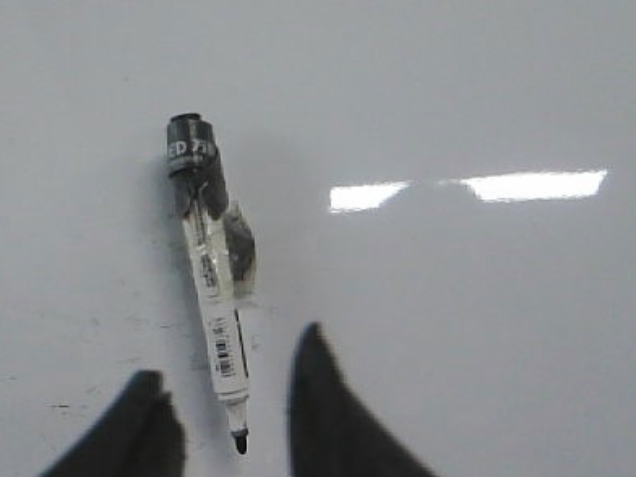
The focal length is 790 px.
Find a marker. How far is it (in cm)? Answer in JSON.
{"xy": [218, 239], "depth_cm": 31.4}
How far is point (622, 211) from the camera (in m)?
0.33
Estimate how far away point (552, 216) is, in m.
0.33
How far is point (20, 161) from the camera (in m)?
0.35
